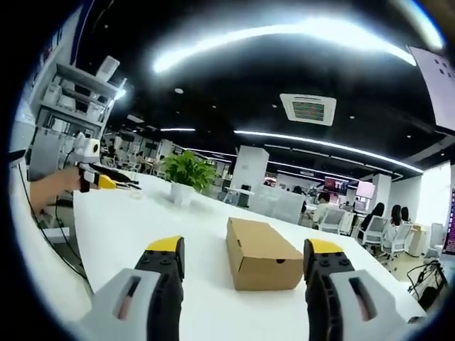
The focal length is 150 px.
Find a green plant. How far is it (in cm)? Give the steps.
Location: (185, 170)
Endpoints: (183, 184), (194, 155)
Apparent size = √((194 - 183)² + (184 - 155)²) = 31 px
Physical size ≈ 17.8 cm
Depth = focal length × physical size / apparent size = 150 × 17.8 / 31 = 86.1 cm
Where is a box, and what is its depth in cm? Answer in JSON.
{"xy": [264, 261], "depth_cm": 25.5}
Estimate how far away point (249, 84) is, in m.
2.289
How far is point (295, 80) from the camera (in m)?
1.883
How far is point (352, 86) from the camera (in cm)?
143.9
